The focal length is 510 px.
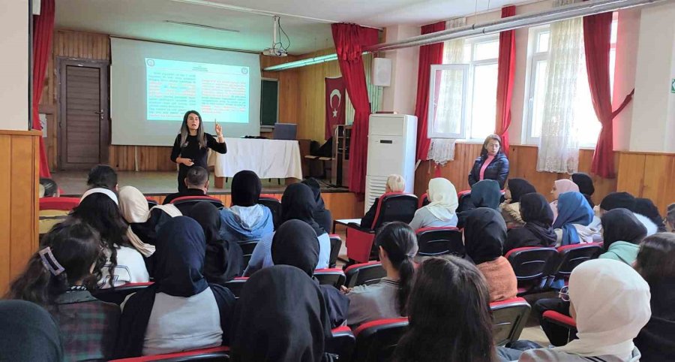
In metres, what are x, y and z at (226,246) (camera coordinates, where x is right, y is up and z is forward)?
(-0.57, -0.33, 2.60)

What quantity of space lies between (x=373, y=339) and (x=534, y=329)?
85.9 inches

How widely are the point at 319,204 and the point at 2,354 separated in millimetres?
3332

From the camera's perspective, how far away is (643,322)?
4.89 feet

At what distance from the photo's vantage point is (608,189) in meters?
5.55

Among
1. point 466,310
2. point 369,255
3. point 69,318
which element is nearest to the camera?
point 466,310

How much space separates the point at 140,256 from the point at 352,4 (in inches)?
192

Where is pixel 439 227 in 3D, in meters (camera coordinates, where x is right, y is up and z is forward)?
(0.80, -0.37, 3.98)

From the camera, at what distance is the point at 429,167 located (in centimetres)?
773

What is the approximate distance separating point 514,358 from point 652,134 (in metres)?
4.08

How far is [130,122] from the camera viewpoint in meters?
9.71

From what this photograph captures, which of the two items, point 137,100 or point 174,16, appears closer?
point 174,16

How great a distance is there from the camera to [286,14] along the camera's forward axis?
722 centimetres

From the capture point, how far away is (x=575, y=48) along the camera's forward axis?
5746mm

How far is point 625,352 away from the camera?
1494 millimetres

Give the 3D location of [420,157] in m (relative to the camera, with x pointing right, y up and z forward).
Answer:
(1.26, 0.36, 7.72)

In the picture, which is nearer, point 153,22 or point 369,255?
point 369,255

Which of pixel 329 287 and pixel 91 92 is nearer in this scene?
pixel 329 287

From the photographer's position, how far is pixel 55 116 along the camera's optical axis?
9.41m

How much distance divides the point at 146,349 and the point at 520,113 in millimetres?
5771

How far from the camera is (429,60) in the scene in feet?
24.8

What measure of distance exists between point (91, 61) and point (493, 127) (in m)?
7.39

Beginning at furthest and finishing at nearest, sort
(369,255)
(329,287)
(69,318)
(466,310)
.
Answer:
1. (369,255)
2. (329,287)
3. (69,318)
4. (466,310)
